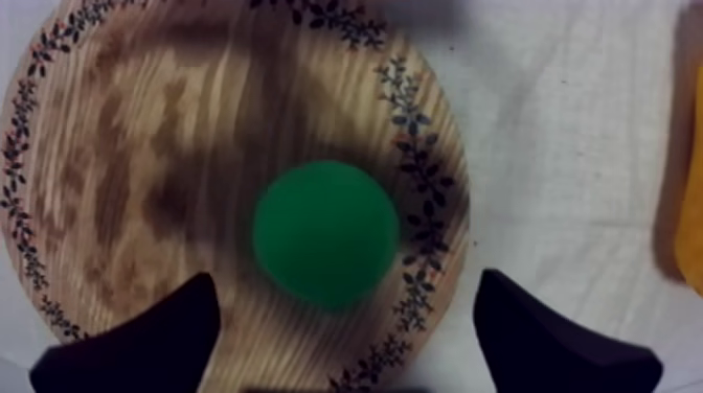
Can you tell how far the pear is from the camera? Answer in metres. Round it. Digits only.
0.16
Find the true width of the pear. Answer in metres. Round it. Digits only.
0.06
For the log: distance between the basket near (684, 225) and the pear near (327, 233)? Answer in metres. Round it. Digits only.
0.24
